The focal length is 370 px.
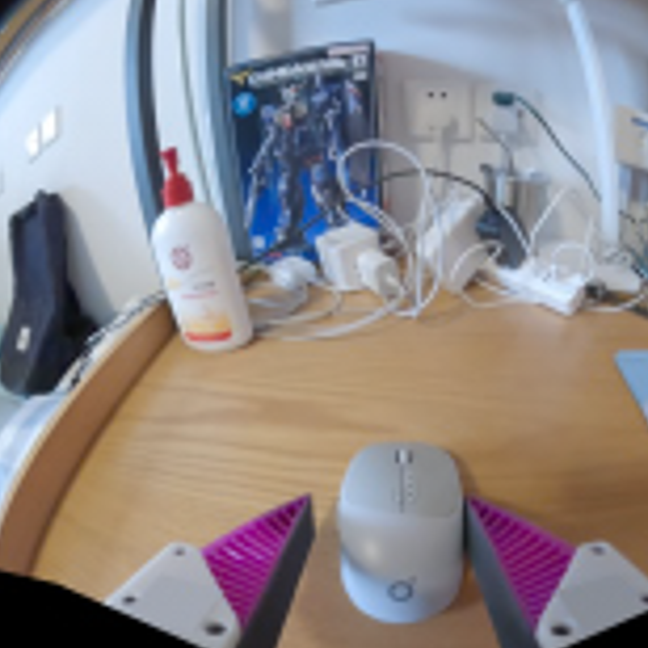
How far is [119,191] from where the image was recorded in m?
0.598

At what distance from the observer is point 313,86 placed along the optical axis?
1.196ft

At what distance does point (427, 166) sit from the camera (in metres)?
0.446

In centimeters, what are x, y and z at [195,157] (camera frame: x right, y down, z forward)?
(-21.2, -26.5, 51.8)

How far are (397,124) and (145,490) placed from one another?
18.72 inches

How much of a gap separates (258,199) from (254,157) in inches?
2.32

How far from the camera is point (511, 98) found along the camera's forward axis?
0.360 metres

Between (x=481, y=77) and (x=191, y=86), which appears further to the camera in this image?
(x=191, y=86)

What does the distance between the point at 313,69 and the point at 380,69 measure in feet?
0.327

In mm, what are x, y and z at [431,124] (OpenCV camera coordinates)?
(128, -265, 415)

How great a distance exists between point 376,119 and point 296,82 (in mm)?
108

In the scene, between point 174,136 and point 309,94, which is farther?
point 174,136

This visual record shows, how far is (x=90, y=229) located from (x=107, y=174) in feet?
0.455

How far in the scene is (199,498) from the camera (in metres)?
0.153

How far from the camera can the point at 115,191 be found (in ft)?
1.969

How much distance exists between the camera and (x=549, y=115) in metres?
0.355

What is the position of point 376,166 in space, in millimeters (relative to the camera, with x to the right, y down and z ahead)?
(56, -187, 404)

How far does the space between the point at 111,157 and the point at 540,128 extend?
72.0cm

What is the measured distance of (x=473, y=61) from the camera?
350 millimetres

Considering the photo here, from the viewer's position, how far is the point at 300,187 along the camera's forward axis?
0.437 m

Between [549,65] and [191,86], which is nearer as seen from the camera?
[549,65]
